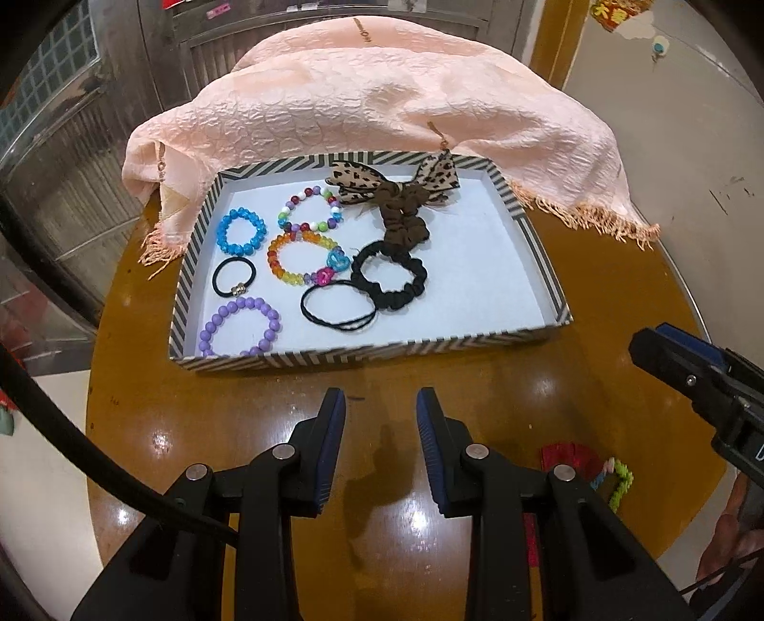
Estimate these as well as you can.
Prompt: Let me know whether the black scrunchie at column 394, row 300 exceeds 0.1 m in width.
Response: No

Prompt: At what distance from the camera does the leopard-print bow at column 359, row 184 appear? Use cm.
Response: 27.1

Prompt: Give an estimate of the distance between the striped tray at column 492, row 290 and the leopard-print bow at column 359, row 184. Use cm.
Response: 16.6

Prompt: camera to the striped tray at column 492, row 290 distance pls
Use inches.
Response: 10.3

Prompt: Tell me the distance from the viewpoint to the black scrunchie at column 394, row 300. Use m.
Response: 0.238

